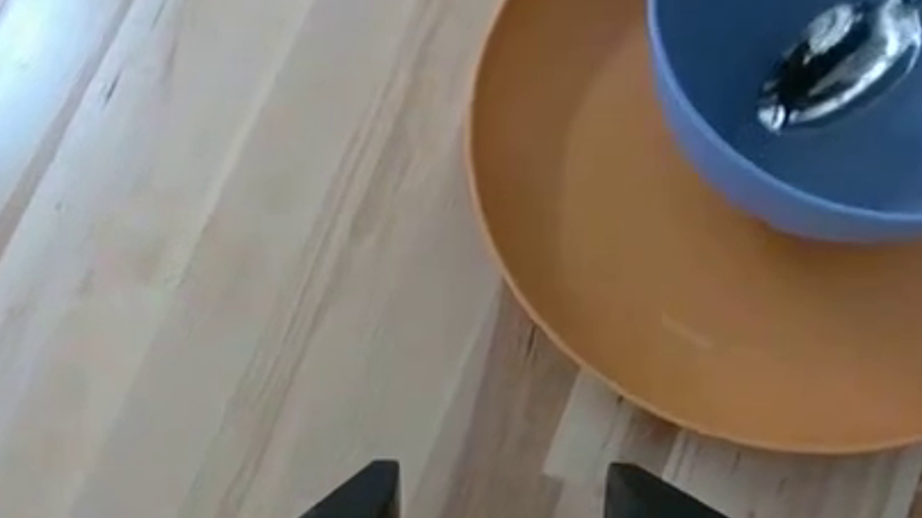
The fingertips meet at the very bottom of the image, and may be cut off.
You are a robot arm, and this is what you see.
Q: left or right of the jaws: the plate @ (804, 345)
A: Right
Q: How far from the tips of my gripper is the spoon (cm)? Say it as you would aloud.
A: Twenty-six centimetres
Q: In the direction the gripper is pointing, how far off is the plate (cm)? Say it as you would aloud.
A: Seventeen centimetres
